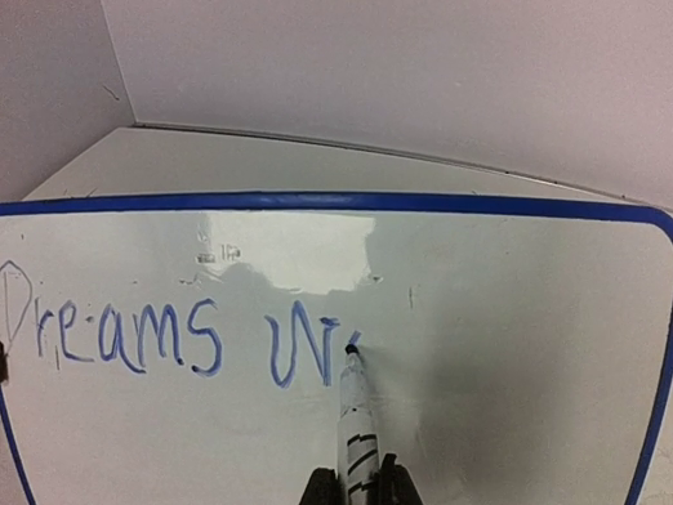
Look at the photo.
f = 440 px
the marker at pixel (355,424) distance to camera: 0.105 m
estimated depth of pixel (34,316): 0.159 m
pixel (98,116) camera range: 0.729 m
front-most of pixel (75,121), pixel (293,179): pixel (293,179)
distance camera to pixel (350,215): 0.133 m
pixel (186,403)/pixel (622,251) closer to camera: pixel (622,251)
